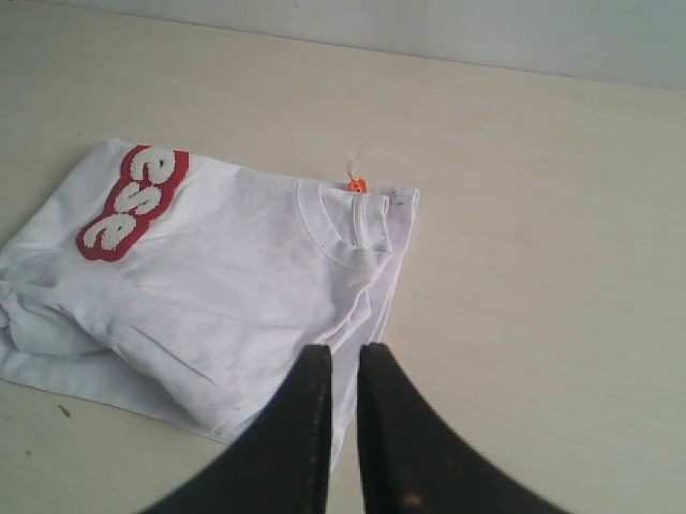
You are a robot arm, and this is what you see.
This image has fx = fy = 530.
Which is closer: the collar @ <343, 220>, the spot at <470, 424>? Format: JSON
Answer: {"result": "spot at <470, 424>"}
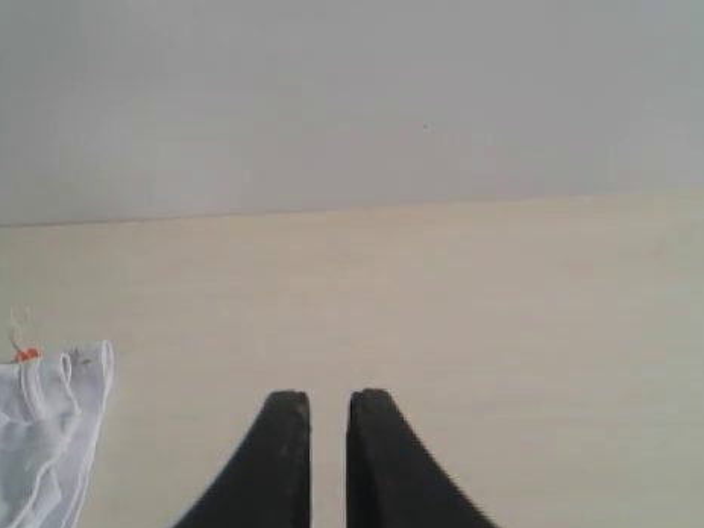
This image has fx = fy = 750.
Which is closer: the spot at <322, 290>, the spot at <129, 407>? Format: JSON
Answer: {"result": "spot at <129, 407>"}
